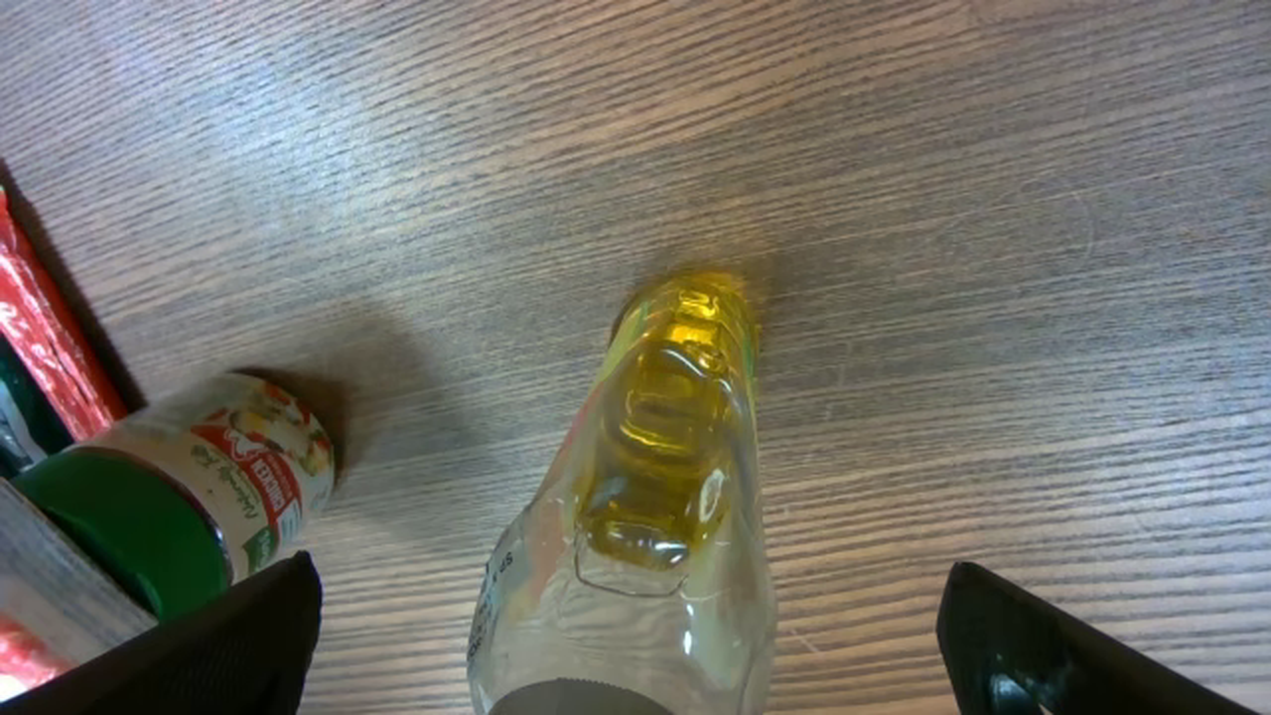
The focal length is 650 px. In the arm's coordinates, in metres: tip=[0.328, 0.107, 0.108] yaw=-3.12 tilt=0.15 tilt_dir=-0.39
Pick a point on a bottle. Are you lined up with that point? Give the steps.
Bottle: pixel (624, 618)
Spot straight below the gripper: (627, 592)
Offset right in the picture ≈ 0.001 m
Offset up in the picture ≈ 0.005 m, ignoring height (the point only appears below the landing spot because of the viewpoint)
Picture right, in the arm's axes = (cos(yaw), sin(yaw)) = (cos(-3.12), sin(-3.12)) = (-1.000, -0.022)
Picture up, in the arm's axes = (-sin(yaw), cos(yaw)) = (0.022, -1.000)
Move = offset right × picture right + offset up × picture up = 0.001 × (-1.000, -0.022) + 0.005 × (0.022, -1.000) = (-0.001, -0.005) m
New position = tip + move = (0.328, 0.107) + (-0.001, -0.005) = (0.327, 0.102) m
Distance to move = √((-0.001)² + (-0.005)²) = 0.005 m
Lined up (within 0.02 m)? 0.005 < 0.02, so yes
